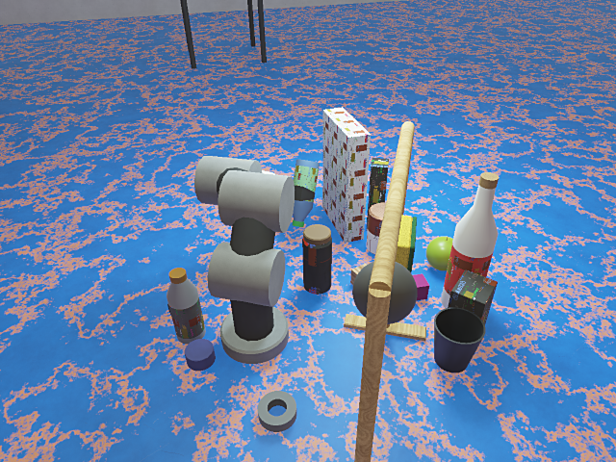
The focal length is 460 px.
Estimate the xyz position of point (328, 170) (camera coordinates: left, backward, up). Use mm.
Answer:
(-53, -1168, 153)

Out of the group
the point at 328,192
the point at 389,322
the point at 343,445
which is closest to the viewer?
the point at 389,322

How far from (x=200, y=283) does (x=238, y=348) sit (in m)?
0.250

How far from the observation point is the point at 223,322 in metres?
0.884

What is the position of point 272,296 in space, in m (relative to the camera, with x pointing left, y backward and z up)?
(0.060, -0.777, -0.112)

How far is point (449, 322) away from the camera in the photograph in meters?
0.843

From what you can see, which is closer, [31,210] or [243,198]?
[243,198]

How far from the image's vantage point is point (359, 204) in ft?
3.591

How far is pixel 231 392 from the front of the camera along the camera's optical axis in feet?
2.616

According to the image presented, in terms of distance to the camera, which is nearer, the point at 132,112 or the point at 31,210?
the point at 31,210

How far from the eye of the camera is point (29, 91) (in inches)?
85.15

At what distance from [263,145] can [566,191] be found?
97.7 cm

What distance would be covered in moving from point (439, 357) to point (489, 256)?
0.211 m

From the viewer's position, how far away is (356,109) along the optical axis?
1914 mm

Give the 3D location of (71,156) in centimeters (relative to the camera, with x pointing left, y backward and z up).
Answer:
(81.5, -158.1, 25.7)

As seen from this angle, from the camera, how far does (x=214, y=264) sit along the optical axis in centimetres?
76.4

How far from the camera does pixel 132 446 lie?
0.719 metres

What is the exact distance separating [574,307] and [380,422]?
1.656ft

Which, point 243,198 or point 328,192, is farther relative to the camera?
point 328,192

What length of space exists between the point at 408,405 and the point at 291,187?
1.384 ft

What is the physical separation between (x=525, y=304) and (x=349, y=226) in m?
0.422

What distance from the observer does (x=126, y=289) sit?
40.14 inches

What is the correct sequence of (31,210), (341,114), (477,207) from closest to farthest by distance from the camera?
(477,207)
(341,114)
(31,210)
